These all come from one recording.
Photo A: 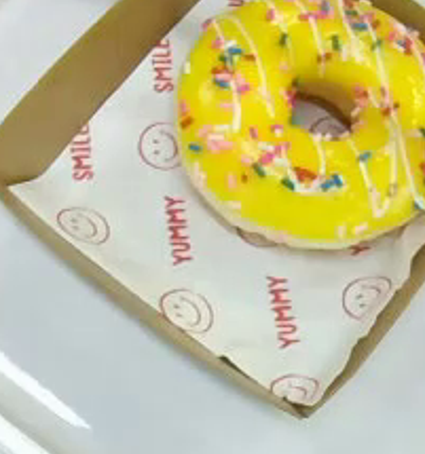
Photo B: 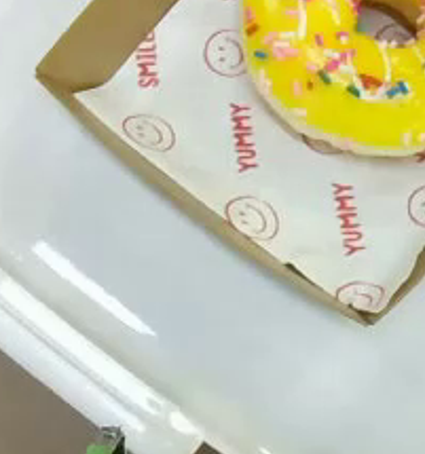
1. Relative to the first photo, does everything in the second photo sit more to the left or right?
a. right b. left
a. right
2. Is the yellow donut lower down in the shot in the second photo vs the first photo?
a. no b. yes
a. no
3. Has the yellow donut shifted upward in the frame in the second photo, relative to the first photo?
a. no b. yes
b. yes
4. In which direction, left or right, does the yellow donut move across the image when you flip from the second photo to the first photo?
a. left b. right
a. left
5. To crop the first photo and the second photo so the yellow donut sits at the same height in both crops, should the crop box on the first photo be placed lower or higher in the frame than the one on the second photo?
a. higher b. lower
b. lower
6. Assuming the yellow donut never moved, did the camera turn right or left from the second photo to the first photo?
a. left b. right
b. right
